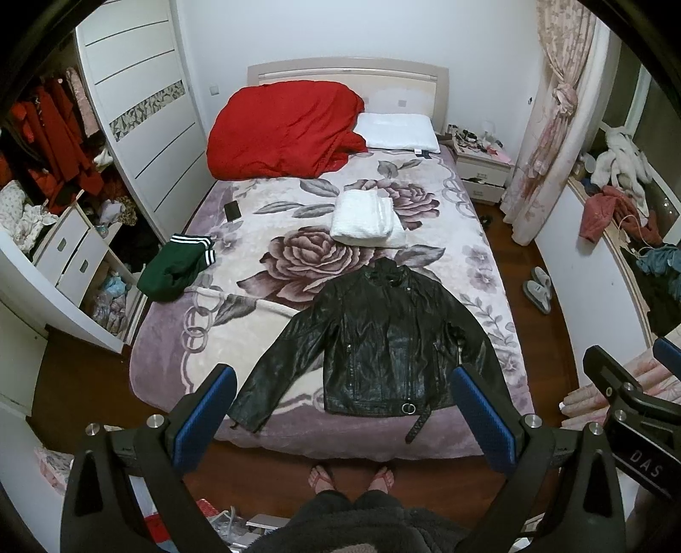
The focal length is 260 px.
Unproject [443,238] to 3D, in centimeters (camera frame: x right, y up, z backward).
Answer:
(56.1, 25.8, -135.7)

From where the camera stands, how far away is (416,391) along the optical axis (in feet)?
2.886

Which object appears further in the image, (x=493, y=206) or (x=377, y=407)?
(x=493, y=206)

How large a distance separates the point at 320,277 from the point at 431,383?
0.677 metres

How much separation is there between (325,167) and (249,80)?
1334 mm

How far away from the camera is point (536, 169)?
1.542 m

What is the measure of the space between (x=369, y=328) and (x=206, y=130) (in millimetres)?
2750

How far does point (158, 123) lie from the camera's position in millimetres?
1464

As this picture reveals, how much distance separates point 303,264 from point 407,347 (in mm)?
624

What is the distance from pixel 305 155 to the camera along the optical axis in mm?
1589

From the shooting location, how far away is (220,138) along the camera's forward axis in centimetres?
147.9

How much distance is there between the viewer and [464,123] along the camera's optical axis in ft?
6.709

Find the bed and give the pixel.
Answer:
[170, 374]

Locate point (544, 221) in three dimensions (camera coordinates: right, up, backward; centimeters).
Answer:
(185.3, 58.2, -180.7)

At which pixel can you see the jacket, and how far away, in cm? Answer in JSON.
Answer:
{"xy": [383, 340], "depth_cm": 98.0}

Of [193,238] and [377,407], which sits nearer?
[377,407]

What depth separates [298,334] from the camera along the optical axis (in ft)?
3.238

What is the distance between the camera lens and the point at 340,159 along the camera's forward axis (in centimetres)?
176.3

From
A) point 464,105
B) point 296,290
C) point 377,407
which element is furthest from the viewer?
point 464,105

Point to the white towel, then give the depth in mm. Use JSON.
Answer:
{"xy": [366, 219], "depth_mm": 1264}
